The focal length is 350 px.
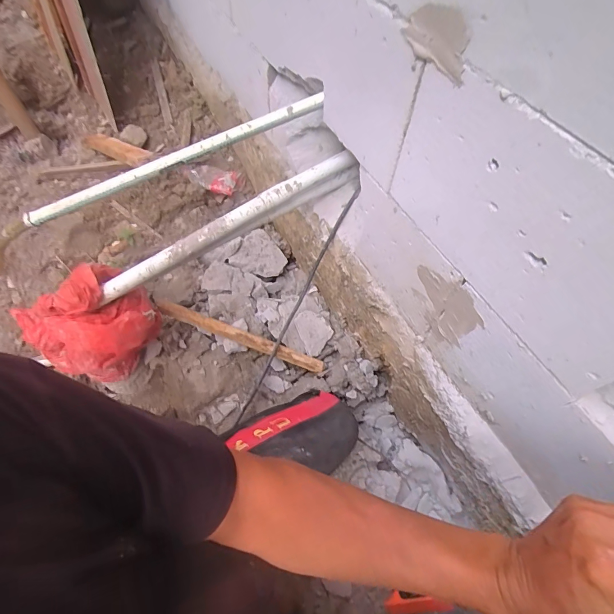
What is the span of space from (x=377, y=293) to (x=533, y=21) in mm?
444

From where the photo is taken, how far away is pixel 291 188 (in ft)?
2.205

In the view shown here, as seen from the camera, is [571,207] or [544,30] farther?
[571,207]

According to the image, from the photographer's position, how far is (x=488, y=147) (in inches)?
13.36

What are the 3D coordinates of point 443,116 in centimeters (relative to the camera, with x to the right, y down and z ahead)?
(14.6, -20.3, 37.3)

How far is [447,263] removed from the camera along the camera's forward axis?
0.466 metres

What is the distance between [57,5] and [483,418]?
80.90 inches

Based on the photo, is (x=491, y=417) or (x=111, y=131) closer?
(x=491, y=417)

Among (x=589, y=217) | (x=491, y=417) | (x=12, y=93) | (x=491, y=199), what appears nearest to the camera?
(x=589, y=217)

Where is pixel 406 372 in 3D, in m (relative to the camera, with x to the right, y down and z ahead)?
(0.188, 0.123, 0.659)

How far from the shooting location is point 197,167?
3.816ft

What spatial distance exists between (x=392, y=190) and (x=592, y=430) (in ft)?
1.230

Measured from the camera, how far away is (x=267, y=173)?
913 millimetres

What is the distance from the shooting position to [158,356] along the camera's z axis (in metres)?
0.791

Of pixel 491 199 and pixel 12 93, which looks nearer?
pixel 491 199

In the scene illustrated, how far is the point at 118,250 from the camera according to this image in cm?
101.1

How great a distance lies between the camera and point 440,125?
0.382m

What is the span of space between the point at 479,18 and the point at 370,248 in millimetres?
377

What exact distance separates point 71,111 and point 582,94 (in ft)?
5.821

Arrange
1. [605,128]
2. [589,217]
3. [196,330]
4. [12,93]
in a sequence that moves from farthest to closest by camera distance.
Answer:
[12,93] → [196,330] → [589,217] → [605,128]

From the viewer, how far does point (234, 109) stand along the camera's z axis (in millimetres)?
999

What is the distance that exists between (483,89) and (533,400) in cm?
35.3

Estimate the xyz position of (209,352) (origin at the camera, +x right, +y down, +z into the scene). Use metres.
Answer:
(-0.227, 0.107, 0.819)
